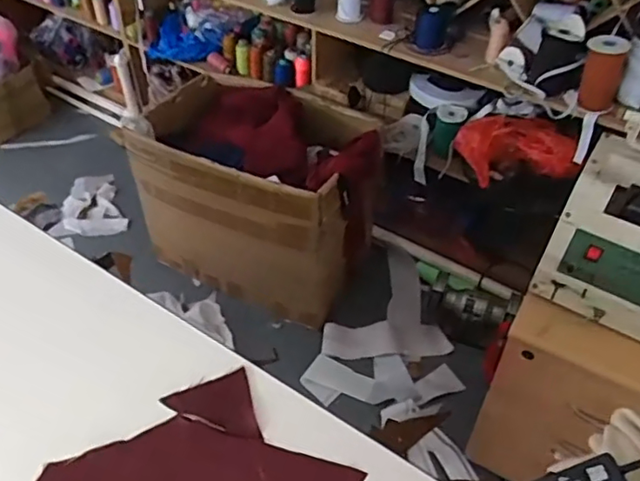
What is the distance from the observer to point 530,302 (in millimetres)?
1094

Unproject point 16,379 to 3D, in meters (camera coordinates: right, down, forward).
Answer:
(-0.331, 0.152, 0.639)

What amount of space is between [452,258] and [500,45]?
2.284 feet

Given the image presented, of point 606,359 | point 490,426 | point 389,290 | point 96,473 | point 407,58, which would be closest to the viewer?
point 96,473

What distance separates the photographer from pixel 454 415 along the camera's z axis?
1.571 meters

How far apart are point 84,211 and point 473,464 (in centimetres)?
157.0

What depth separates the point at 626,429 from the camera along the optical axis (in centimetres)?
41.9

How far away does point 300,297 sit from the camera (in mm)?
1743

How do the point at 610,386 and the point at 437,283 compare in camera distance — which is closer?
the point at 610,386

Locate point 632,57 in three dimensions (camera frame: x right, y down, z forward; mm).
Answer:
(734, -429, 1352)

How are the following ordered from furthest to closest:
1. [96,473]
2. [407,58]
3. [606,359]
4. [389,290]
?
1. [389,290]
2. [407,58]
3. [606,359]
4. [96,473]

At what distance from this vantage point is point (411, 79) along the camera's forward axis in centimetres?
176.8

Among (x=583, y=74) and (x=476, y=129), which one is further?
(x=476, y=129)

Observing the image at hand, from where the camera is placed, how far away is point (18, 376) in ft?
2.112

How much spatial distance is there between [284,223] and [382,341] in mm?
547

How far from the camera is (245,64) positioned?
207.7 cm

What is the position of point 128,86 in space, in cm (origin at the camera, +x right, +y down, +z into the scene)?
(-78.3, -62.9, 239.6)

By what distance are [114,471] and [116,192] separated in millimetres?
1831

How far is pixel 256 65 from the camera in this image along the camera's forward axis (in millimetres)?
2028

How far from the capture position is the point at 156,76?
2338mm

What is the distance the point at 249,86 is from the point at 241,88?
32mm

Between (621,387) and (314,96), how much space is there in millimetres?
1186
